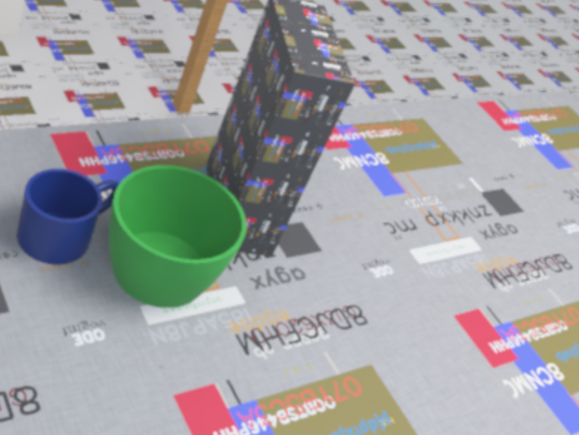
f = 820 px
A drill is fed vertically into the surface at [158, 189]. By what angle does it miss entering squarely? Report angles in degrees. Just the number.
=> 83
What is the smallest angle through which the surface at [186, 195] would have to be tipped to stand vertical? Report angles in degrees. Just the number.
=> 8
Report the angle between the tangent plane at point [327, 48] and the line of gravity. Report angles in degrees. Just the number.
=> 90
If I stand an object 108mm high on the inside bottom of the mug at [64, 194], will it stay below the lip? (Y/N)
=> N.
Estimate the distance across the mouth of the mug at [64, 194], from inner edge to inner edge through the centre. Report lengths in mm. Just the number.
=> 64
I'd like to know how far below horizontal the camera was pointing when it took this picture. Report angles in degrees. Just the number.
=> 40
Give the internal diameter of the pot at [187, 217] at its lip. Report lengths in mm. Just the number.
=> 119
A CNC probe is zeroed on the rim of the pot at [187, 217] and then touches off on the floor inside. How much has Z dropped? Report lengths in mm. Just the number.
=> 77
